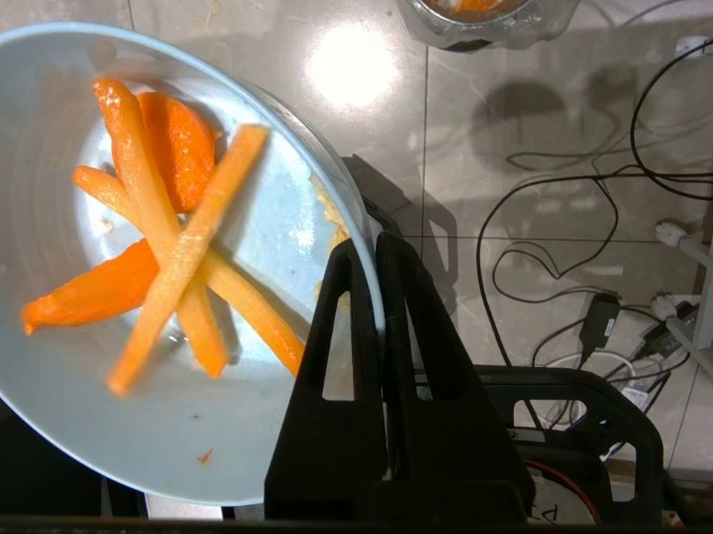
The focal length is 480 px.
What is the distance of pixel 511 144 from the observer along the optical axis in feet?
3.127

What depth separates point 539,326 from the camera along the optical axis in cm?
108.7

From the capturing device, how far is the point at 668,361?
1.062m

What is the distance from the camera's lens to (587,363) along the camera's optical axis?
3.604 feet

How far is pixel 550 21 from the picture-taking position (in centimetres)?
85.0

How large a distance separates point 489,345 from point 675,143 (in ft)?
1.785

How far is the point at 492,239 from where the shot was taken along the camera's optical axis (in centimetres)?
102.7

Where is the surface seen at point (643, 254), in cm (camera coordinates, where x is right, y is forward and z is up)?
(58.2, 99.7, 2.6)

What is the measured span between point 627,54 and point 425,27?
457 mm

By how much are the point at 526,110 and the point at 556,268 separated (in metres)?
0.332

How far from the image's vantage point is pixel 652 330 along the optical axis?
1051 mm

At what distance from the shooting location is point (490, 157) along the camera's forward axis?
969mm

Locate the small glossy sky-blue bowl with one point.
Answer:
(27,371)

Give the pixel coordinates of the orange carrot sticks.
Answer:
[182,248]

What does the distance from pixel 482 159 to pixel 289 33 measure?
1.496 feet

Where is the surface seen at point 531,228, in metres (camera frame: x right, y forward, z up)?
(0.360, 1.008, 0.079)
